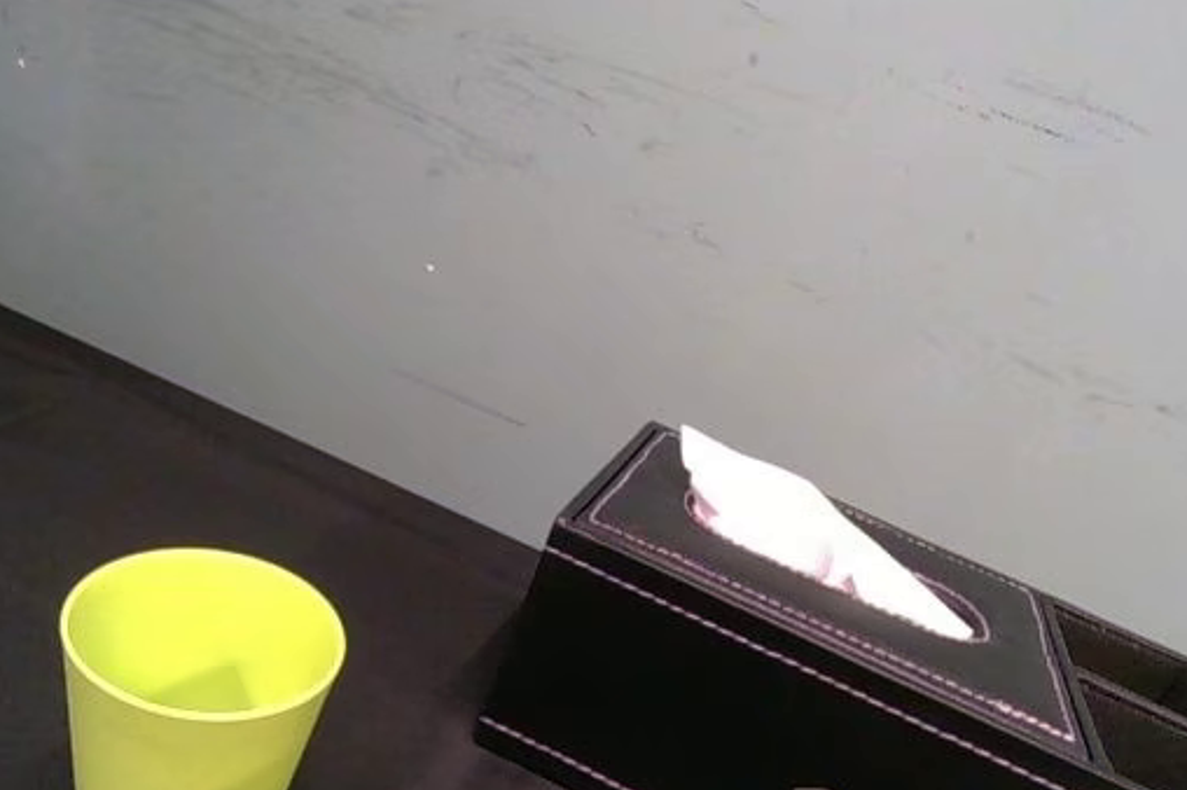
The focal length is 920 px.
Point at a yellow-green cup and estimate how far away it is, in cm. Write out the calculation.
Pixel: (202, 730)
Endpoints: (71, 746), (315, 724)
Span in pixels = √((315 - 71)² + (746 - 724)²) = 245 px
Real span ≈ 5.5 cm
Distance from the camera = focal length × real span / span in pixels = 920 × 5.5 / 245 = 20.7 cm
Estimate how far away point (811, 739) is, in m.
0.284
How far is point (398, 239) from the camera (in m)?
0.702
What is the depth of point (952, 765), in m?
0.271
